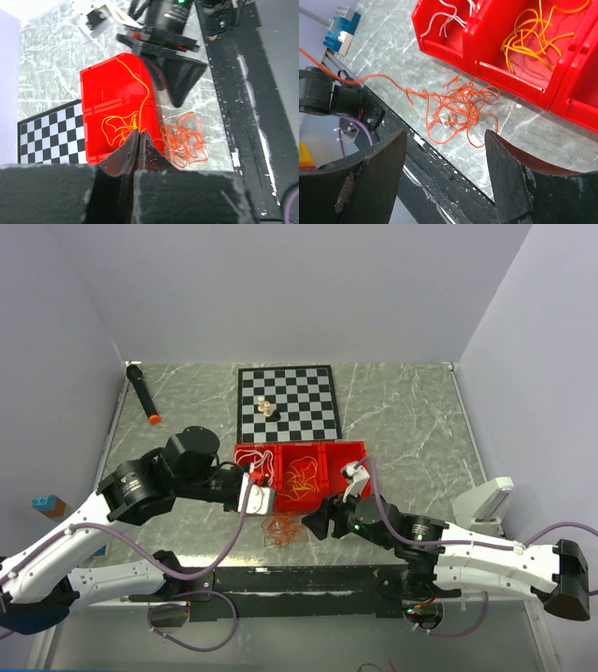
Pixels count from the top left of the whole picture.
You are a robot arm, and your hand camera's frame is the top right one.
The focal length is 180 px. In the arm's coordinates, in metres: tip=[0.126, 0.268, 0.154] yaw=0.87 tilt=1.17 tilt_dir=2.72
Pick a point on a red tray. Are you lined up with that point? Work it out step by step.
Red tray: pixel (518, 86)
Where the gripper would land if it went straight down: (502, 141)
Offset right in the image: about 0.037 m
Offset up in the image: about 0.064 m
Image right, in the arm's axes = (cos(yaw), sin(yaw)) = (cos(0.87), sin(0.87)) = (0.645, 0.764)
Image up, in the arm's axes = (-sin(yaw), cos(yaw)) = (-0.764, 0.645)
Move = offset right * image right + offset up * image up = 0.037 * (0.645, 0.764) + 0.064 * (-0.764, 0.645) = (-0.025, 0.070) m
Target = tip + move = (0.126, 0.268) + (-0.025, 0.070) = (0.101, 0.338) m
Distance to move = sqrt((-0.025)^2 + 0.070^2) = 0.074 m
Lined up (within 0.02 m)? 0.074 >= 0.02, so no
